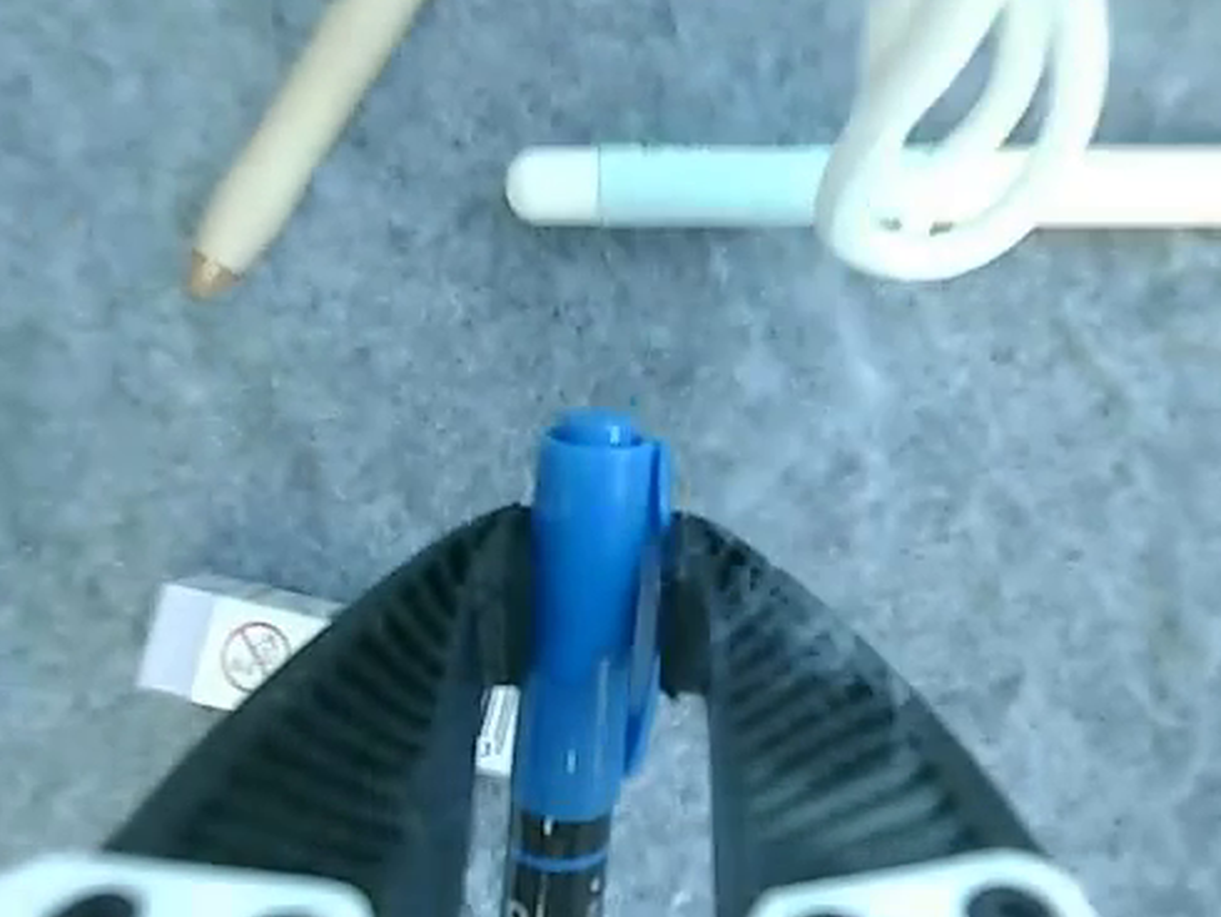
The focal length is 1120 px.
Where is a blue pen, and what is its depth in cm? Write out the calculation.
Position in the image: (599, 507)
Endpoints: (532, 666), (657, 675)
Apparent size = √((657 − 532)² + (675 − 666)²) = 125 px
True size ≈ 1.4 cm
Distance = focal length × true size ÷ apparent size = 1120 × 1.4 ÷ 125 = 12.5 cm
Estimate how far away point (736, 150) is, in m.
0.18
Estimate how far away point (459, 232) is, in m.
0.18
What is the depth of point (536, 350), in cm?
18.3
